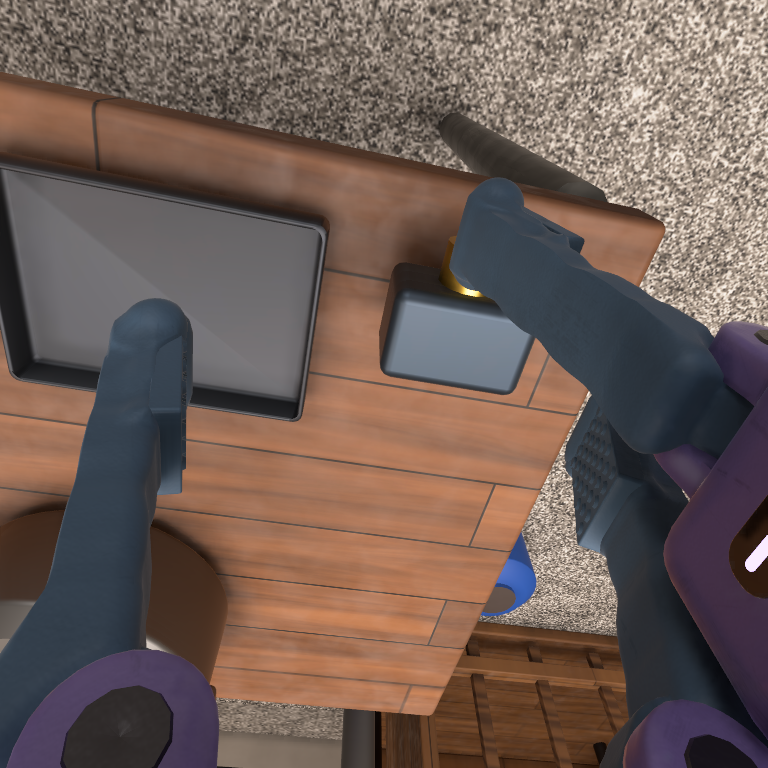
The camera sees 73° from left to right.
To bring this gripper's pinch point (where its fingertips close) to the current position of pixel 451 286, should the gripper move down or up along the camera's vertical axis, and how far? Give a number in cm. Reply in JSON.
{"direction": "up", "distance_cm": 5.8}

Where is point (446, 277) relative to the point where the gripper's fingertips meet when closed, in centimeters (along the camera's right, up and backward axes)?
(3.5, 6.4, -17.2)

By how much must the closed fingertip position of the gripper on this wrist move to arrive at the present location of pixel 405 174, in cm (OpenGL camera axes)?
(1.2, 14.2, -21.1)

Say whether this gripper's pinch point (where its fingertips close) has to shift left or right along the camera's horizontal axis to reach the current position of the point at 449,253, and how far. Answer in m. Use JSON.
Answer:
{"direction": "right", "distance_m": 0.036}

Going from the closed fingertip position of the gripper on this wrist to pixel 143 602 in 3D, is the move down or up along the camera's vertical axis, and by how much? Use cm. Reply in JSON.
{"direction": "down", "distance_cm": 2.8}

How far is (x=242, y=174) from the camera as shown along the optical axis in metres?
0.344

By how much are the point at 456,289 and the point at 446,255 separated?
0.071ft

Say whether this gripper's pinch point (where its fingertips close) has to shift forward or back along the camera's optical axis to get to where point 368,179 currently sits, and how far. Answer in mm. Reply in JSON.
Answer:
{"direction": "forward", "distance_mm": 211}

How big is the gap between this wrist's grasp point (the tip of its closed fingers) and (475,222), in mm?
49

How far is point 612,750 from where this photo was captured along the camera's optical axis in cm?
6.9

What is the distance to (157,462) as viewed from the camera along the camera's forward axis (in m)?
0.095

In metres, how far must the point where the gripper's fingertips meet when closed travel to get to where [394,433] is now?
0.327

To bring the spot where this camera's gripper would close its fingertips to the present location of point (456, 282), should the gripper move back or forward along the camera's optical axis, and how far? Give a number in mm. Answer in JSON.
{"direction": "forward", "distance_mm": 167}

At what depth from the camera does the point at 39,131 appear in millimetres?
329

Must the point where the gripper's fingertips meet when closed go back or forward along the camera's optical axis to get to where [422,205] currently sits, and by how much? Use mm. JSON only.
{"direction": "forward", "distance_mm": 221}

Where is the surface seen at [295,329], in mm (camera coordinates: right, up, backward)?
(-69, 42, -398)

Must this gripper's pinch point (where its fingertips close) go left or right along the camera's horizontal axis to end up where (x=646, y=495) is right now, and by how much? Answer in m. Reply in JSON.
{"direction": "right", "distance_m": 0.049}

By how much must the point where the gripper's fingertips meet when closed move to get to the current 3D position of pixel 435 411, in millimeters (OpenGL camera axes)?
(42, -24, -312)
